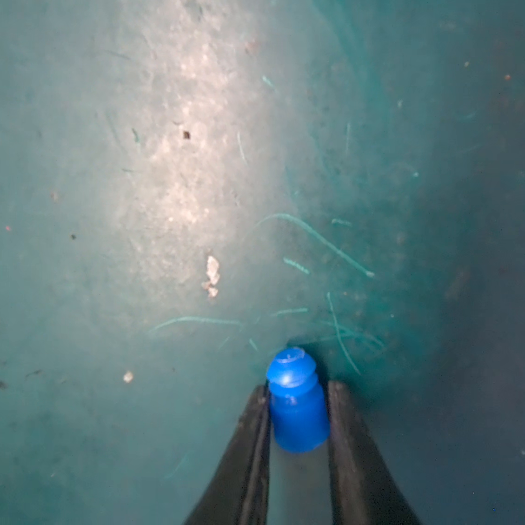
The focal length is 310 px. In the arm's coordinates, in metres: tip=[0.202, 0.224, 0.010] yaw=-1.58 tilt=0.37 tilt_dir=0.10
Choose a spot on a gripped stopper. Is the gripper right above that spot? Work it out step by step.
Gripped stopper: pixel (297, 415)
Spot straight below the gripper: (293, 406)
Gap right in the picture: about 0.002 m
Gap up in the picture: about 0.004 m
Picture right, in the arm's axes = (cos(yaw), sin(yaw)) = (cos(-1.58), sin(-1.58)) = (-0.009, -1.000)
Picture up, in the arm's axes = (-sin(yaw), cos(yaw)) = (1.000, -0.009)
Move = gap right * picture right + gap up * picture up = 0.002 * (-0.009, -1.000) + 0.004 * (1.000, -0.009) = (0.004, -0.002) m
New position = tip + move = (0.202, 0.224) + (0.004, -0.002) = (0.206, 0.222) m
Length of the move = sqrt(0.004^2 + (-0.002)^2) = 0.004 m
Lined up (within 0.02 m)? 0.004 < 0.02, so yes
